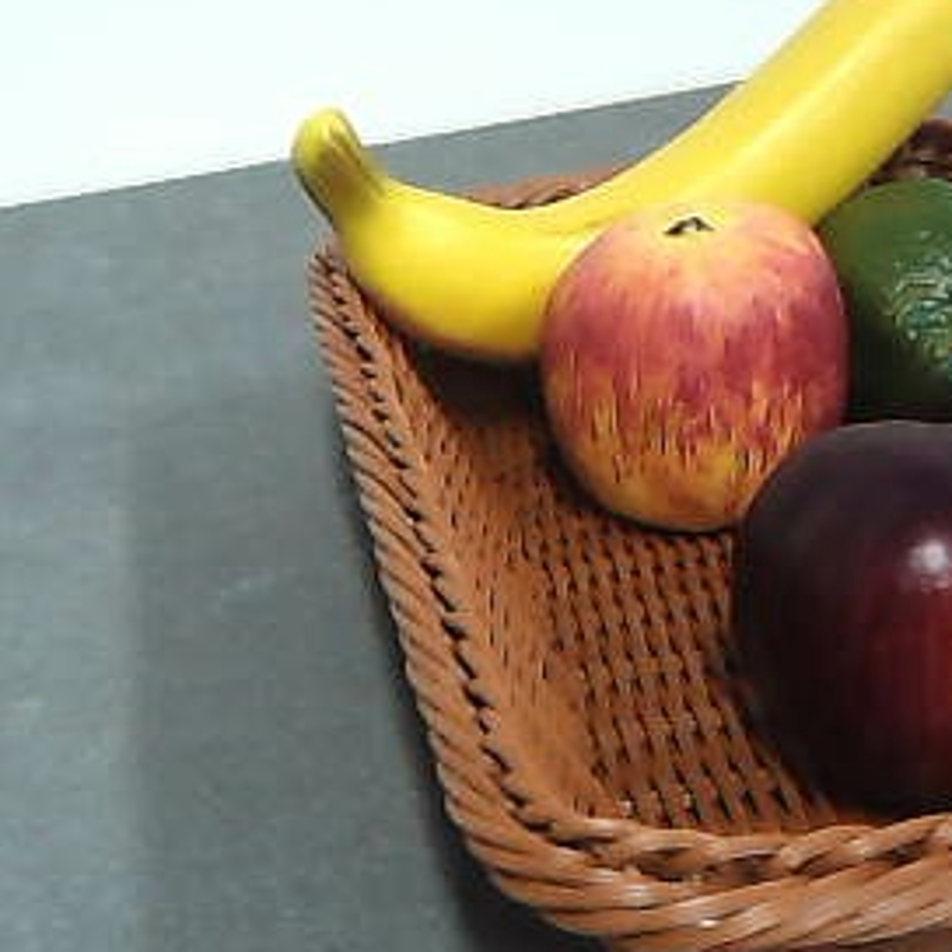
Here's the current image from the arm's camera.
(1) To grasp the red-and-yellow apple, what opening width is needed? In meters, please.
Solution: 0.068
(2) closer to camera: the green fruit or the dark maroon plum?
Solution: dark maroon plum
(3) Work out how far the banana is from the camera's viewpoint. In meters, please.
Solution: 0.402
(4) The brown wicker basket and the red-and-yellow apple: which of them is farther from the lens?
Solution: red-and-yellow apple
